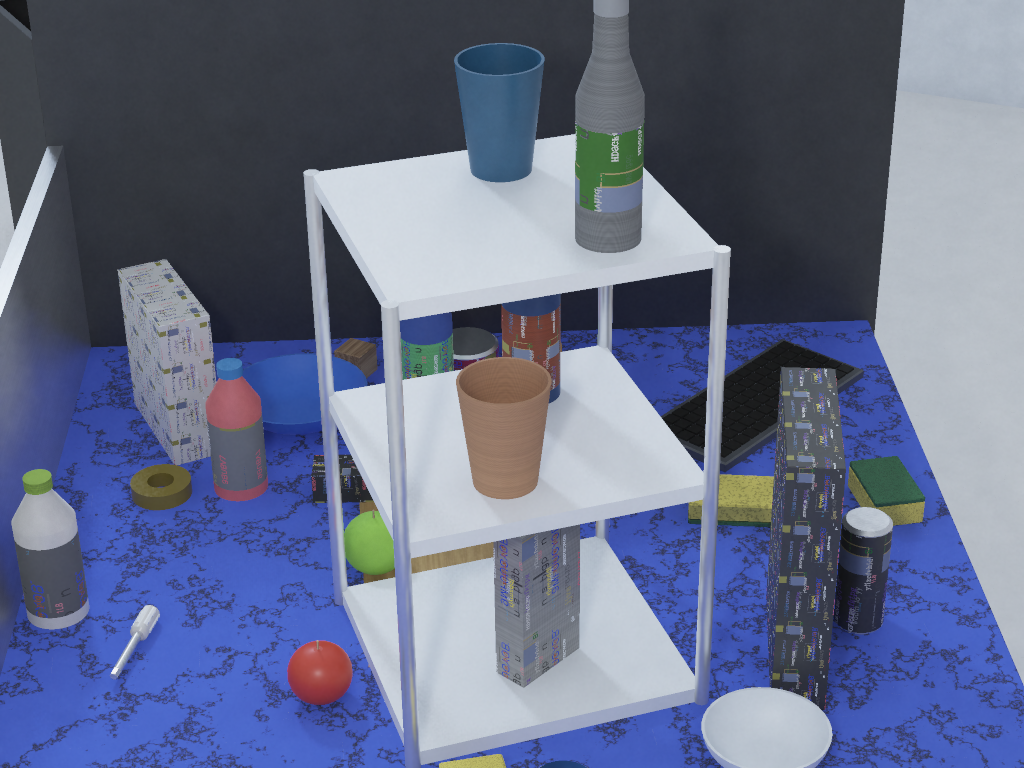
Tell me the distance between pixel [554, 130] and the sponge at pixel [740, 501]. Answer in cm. 58 centimeters.
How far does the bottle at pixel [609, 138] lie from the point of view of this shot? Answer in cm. 170 centimeters.
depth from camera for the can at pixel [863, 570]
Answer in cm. 206 centimeters.
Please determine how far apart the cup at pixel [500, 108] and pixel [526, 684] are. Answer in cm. 59 centimeters.
